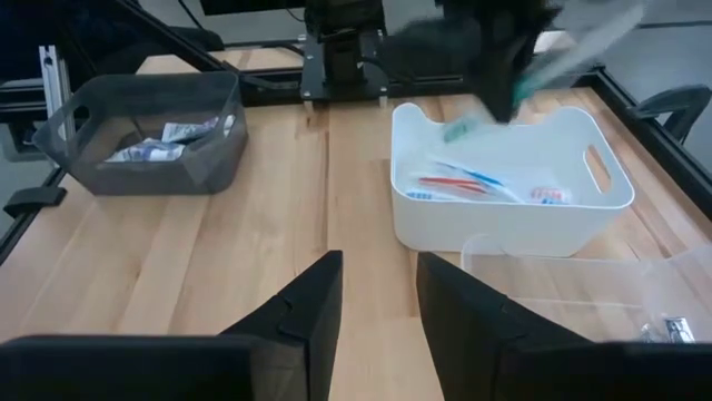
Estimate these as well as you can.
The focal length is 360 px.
Depth-wise, along the approach, the white tray at (512, 217) lies in front of the fingers by 177 millimeters.
Centering the tool tip on the white tray at (512, 217) calls for a sideways translation of 119 millimeters right.
